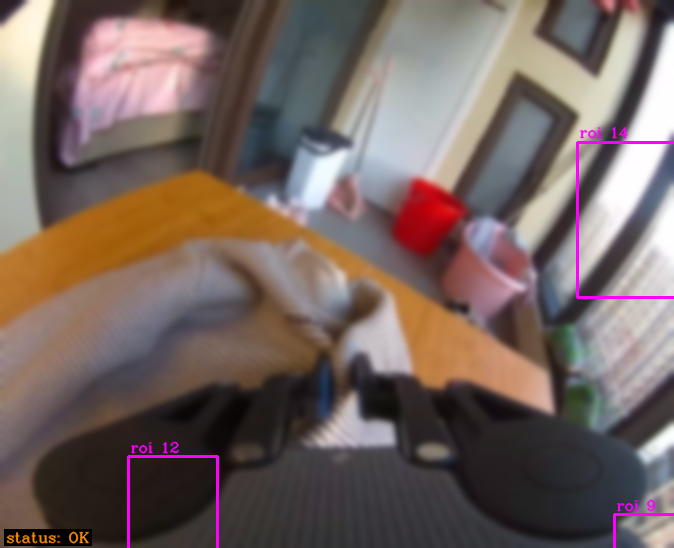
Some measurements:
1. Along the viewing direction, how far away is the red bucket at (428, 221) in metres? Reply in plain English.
That's 1.5 metres.
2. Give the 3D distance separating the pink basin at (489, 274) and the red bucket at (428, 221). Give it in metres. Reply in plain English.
Close to 0.5 metres.
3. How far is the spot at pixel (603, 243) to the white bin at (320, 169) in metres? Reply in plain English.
Roughly 1.4 metres.
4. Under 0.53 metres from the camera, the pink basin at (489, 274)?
nope
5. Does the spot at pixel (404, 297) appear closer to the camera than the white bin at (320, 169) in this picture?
yep
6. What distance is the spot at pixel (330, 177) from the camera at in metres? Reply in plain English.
Maybe 1.5 metres.
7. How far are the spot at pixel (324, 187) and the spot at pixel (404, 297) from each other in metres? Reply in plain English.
My estimate is 1.3 metres.
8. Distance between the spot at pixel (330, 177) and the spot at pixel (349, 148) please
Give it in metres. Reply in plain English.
About 0.2 metres.
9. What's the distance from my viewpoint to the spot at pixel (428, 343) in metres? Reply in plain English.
0.3 metres from the camera.
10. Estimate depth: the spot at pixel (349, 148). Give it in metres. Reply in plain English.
It's about 1.4 metres away.
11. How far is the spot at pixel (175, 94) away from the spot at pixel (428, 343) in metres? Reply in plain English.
My estimate is 1.7 metres.
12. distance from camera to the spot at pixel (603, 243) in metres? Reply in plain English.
The spot at pixel (603, 243) sits about 1.1 metres away.
